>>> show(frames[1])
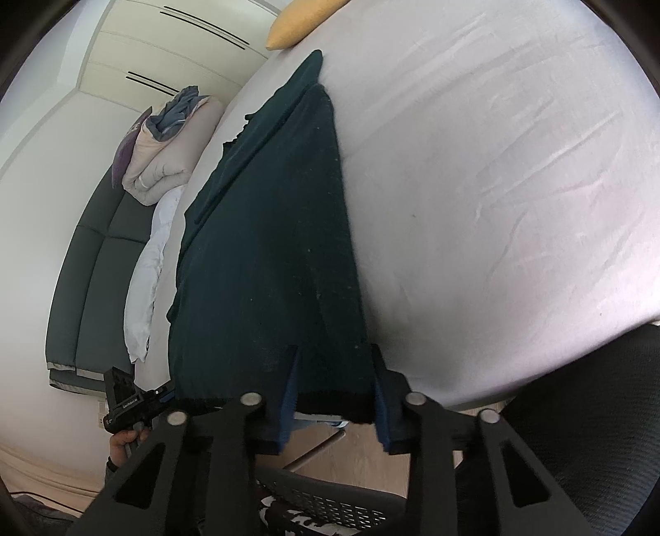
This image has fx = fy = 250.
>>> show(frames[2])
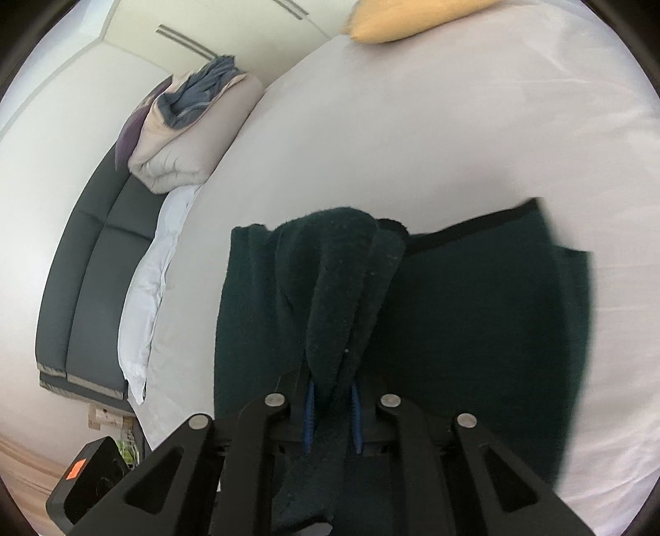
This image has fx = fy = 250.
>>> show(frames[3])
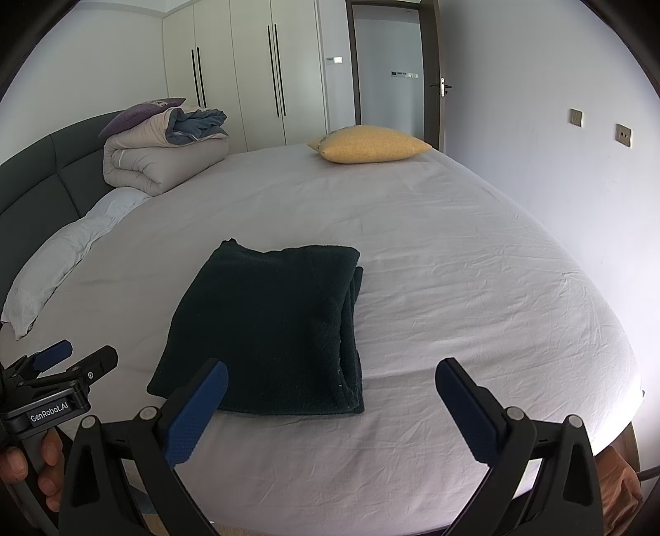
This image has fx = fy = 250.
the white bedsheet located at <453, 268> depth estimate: 0.390 metres
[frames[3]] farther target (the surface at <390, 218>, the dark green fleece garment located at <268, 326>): the surface at <390, 218>
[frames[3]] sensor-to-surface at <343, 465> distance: 0.188 metres
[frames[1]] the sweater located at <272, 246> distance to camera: 0.198 metres
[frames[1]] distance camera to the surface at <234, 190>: 0.329 metres
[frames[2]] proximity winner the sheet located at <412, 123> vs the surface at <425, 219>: the surface at <425, 219>
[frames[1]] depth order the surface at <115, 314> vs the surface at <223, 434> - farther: the surface at <115, 314>
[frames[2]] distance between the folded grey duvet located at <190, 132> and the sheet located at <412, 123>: 1.028 metres
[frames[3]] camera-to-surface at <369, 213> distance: 0.560 metres
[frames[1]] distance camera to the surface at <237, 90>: 1.768 metres
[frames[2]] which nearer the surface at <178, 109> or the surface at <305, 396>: the surface at <305, 396>
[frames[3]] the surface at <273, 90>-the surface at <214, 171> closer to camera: the surface at <214, 171>
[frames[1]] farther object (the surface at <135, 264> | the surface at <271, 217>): the surface at <135, 264>
